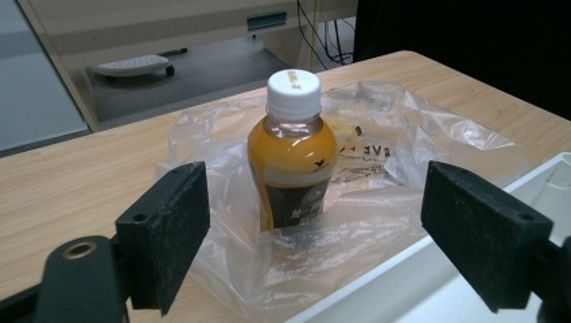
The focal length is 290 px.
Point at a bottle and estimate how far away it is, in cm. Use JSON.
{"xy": [292, 144], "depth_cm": 16.7}
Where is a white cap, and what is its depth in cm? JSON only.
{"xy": [294, 84], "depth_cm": 15.8}
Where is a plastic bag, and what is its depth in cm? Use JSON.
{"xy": [270, 272], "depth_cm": 16.5}
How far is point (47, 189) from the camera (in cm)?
32.1
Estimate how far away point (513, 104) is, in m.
0.459
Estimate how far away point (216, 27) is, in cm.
131.3
